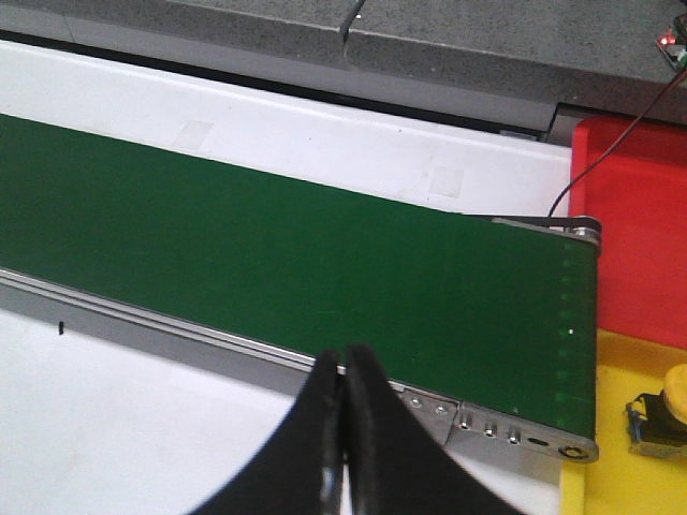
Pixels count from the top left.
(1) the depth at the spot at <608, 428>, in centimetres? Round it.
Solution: I'd say 38 cm.
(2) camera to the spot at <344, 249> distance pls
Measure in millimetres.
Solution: I'd say 387 mm.
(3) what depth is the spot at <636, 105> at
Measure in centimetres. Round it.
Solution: 50 cm or so.
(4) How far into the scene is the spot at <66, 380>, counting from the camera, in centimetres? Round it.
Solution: 40 cm, roughly.
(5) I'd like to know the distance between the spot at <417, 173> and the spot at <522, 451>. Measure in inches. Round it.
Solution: It's about 11 in.
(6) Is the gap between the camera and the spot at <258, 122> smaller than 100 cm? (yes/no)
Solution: yes
